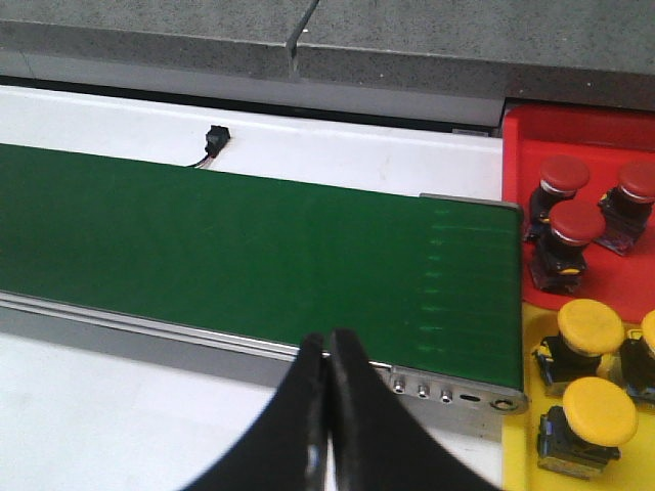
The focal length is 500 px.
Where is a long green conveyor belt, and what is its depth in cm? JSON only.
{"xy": [271, 260], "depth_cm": 37.0}
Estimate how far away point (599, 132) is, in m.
0.515
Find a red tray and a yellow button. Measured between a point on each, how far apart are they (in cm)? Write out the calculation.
Red tray: at (608, 138), depth ≈ 51.8 cm
Yellow button: at (601, 413), depth ≈ 27.5 cm
Difference across the image ≈ 23.9 cm
Depth difference = 51.8 − 27.5 = 24.3 cm
Straight-line distance = √(difference across the image² + depth difference²) = √(23.9² + 24.3²) = 34.1 cm
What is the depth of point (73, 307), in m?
0.356
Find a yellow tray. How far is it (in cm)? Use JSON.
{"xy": [630, 473], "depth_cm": 32.3}
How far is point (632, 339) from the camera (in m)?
0.341
